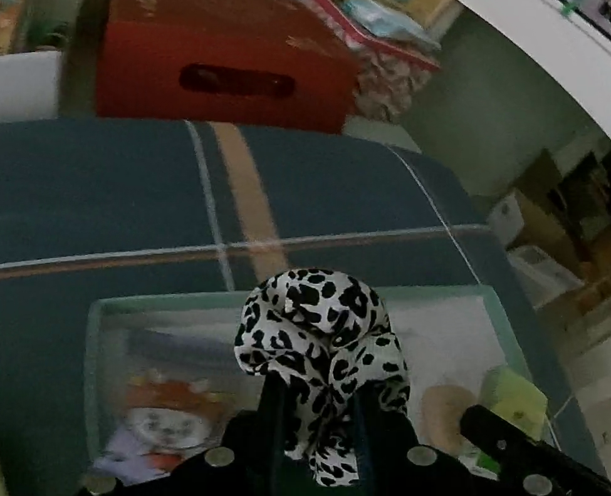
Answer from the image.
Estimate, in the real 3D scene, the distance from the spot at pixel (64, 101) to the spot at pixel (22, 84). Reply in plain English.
I get 4.3 in.
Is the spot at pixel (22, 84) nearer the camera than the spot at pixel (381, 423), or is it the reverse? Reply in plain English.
The spot at pixel (381, 423).
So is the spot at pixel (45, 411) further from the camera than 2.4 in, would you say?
Yes.
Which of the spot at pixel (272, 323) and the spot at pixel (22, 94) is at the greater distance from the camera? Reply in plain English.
The spot at pixel (22, 94) is further.
